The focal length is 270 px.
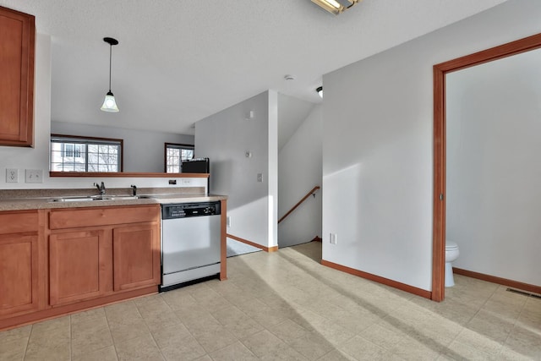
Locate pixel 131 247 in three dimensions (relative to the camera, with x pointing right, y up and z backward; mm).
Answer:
(-1207, -580, -2312)

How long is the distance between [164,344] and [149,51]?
107 inches

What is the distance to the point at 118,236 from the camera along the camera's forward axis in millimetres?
2248

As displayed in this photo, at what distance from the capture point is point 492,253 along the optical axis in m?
2.77

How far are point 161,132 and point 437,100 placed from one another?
690cm

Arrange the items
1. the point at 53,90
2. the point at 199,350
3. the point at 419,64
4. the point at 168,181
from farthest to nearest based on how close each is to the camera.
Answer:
the point at 53,90
the point at 168,181
the point at 419,64
the point at 199,350

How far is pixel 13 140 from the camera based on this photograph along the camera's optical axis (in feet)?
6.86

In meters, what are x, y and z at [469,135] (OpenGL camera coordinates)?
(2.20, 0.50, -2.95)

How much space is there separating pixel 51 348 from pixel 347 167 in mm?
2909

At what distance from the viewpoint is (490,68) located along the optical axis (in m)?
2.79

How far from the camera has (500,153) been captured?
2742 mm

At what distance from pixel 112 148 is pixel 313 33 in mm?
6348

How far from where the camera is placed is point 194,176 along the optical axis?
314 cm

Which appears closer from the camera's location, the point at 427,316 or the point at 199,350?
the point at 199,350

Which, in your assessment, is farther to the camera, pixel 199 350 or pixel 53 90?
pixel 53 90

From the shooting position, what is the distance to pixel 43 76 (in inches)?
95.4

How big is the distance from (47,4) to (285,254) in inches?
139

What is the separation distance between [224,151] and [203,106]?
3.03 ft

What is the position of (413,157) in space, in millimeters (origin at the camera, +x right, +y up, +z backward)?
(1341, 214, -2494)

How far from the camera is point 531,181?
2555mm

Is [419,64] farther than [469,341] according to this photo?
Yes

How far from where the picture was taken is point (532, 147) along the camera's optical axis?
254 cm

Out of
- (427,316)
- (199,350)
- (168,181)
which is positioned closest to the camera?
(199,350)
